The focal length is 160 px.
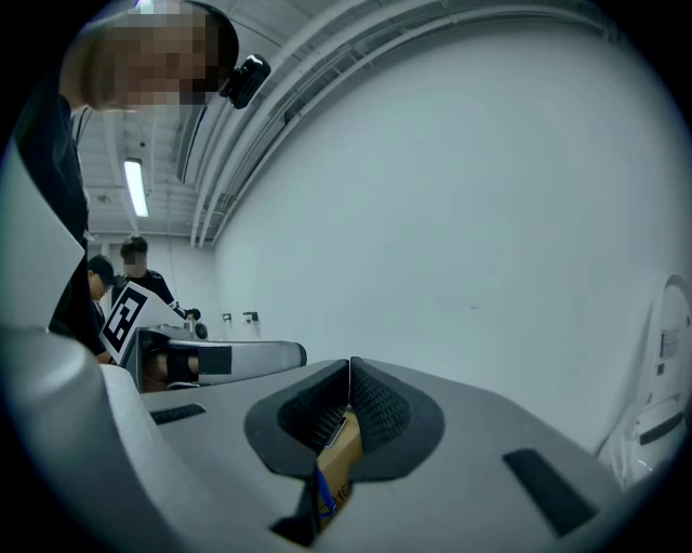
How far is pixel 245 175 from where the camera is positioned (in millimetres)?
1557

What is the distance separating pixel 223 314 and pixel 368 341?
2.517 m

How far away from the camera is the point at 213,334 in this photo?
8.462 ft

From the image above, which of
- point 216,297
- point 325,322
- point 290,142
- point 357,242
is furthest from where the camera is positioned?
point 216,297

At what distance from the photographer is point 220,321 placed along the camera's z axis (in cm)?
272.3

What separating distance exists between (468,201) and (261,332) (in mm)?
1815

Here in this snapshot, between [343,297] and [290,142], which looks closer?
[343,297]

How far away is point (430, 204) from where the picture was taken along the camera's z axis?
55.8cm

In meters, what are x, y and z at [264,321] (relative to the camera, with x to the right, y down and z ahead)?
(-0.784, 0.416, 1.398)

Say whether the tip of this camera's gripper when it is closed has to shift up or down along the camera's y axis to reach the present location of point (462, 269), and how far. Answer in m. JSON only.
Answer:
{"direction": "up", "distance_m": 0.079}

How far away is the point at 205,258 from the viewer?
9.095ft

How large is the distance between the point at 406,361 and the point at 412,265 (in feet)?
1.313

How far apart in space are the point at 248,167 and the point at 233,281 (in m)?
1.464

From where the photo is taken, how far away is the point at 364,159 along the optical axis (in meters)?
0.729

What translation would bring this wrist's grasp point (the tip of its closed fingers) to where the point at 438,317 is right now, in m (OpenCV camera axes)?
(0.338, 0.095, 0.443)

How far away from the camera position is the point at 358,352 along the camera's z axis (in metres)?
0.767

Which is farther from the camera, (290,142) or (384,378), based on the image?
(290,142)

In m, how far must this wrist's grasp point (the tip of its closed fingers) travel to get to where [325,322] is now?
0.830

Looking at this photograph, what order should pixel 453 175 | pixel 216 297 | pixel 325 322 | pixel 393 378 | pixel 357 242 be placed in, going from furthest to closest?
1. pixel 216 297
2. pixel 325 322
3. pixel 357 242
4. pixel 453 175
5. pixel 393 378

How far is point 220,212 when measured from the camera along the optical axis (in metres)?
2.046

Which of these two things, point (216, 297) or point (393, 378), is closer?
point (393, 378)

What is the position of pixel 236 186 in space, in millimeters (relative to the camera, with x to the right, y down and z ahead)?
(-1417, -1146, 1671)

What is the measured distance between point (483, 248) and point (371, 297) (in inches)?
18.95

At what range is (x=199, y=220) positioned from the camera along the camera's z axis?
2.082 meters

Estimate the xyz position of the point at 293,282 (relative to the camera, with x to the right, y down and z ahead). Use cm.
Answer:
(-37.7, 3.9, 108.8)

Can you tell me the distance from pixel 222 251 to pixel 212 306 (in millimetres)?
1206

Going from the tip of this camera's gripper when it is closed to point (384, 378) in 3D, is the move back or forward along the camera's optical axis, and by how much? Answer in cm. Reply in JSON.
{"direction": "back", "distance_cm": 3.0}
